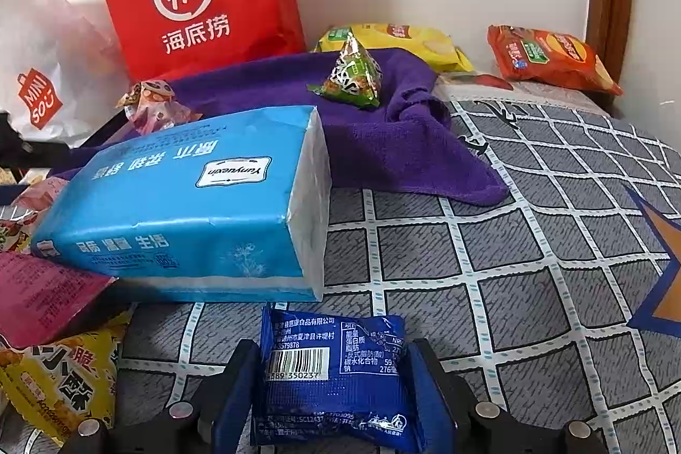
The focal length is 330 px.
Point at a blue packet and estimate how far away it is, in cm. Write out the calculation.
Pixel: (334, 375)
Edges: (264, 374), (405, 383)
Span in the image = √((405 − 264)² + (383 − 374)²) = 141 px
Actual span ≈ 4.8 cm
Distance from the camera = focal length × actual span ÷ span in the image = 330 × 4.8 ÷ 141 = 11.2 cm
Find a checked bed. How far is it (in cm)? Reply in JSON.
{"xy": [512, 274], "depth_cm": 13.4}
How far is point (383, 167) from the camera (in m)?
0.175
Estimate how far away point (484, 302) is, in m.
0.128
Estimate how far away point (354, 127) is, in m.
0.165
